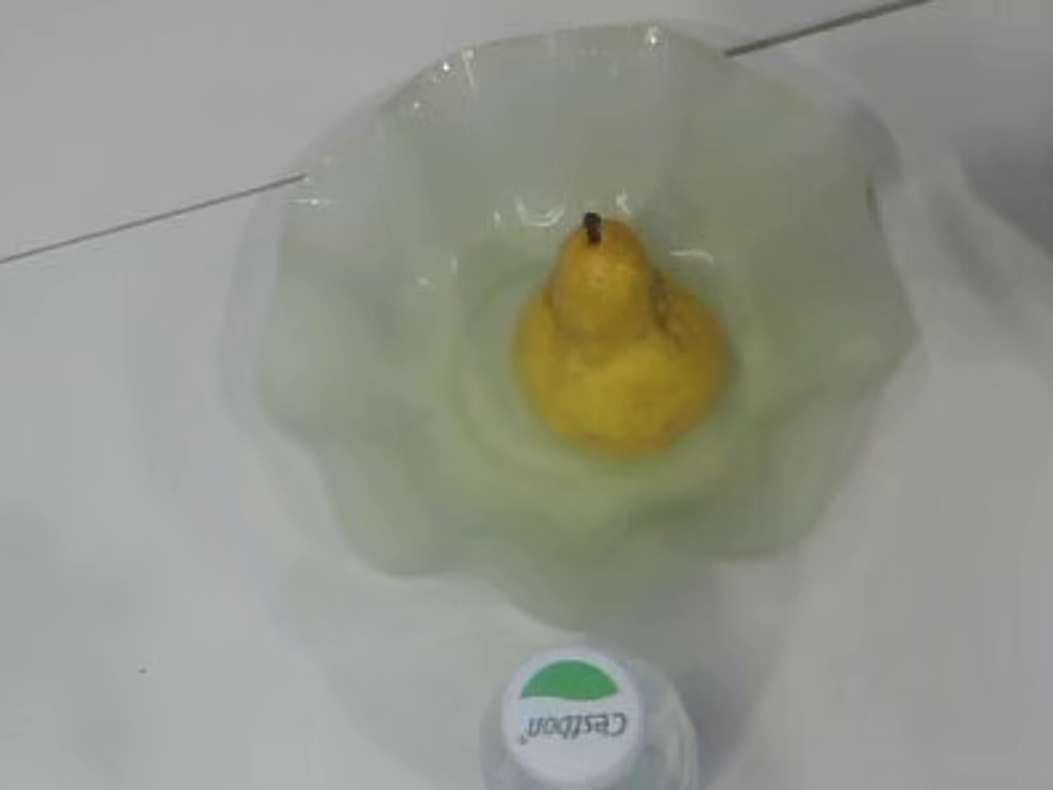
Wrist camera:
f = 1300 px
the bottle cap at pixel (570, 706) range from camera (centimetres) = 29.0
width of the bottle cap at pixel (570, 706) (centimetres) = 3.2
